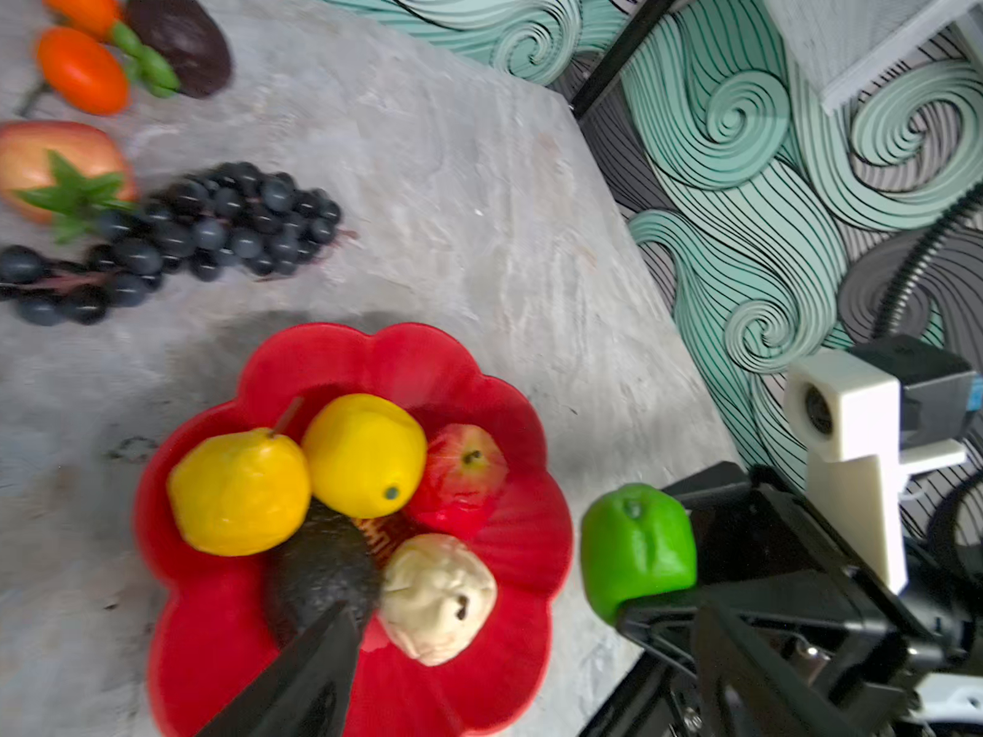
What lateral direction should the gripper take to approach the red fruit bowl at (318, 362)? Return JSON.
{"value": "left"}
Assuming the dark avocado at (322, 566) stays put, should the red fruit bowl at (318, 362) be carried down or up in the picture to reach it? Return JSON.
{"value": "down"}
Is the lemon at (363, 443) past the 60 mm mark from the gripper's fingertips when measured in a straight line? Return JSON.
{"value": true}
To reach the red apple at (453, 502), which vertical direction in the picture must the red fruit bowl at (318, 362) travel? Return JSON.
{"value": "down"}
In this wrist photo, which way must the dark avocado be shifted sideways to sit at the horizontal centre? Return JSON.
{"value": "right"}
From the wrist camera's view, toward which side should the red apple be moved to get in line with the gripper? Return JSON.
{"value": "right"}
